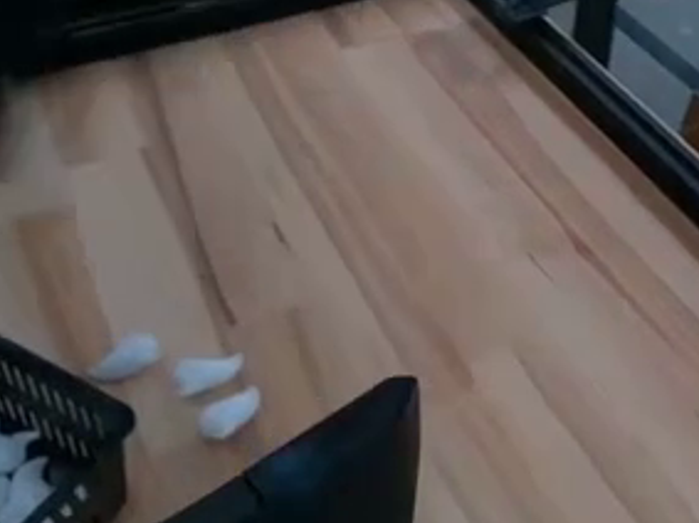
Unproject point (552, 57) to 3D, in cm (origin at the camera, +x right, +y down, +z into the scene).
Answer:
(13.2, -13.4, 51.6)

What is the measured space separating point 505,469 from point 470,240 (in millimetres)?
137

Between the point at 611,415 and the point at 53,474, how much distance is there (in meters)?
0.23

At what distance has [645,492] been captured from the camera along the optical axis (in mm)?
316

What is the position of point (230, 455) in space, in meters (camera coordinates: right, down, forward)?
(-0.048, 0.081, 0.352)

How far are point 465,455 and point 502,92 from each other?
26.5 centimetres

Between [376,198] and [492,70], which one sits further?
[492,70]

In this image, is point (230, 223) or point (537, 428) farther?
point (230, 223)

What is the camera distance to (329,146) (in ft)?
1.61

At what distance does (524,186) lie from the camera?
17.81 inches

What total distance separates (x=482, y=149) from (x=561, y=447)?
0.672 feet

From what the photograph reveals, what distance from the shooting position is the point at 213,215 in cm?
45.6

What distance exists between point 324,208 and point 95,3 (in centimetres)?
25.7

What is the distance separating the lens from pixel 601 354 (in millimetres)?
368

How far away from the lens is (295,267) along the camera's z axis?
0.42m

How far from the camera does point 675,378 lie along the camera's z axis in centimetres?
35.3

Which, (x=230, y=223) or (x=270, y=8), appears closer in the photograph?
(x=230, y=223)

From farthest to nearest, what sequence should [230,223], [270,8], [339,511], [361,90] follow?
[270,8] → [361,90] → [230,223] → [339,511]

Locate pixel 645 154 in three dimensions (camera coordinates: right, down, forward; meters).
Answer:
(0.171, -0.063, 0.447)

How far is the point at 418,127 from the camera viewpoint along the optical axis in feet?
1.63

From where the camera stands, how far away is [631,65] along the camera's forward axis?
1.96 m

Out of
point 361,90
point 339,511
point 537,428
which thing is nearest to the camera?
point 339,511

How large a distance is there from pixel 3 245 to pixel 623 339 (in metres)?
0.32
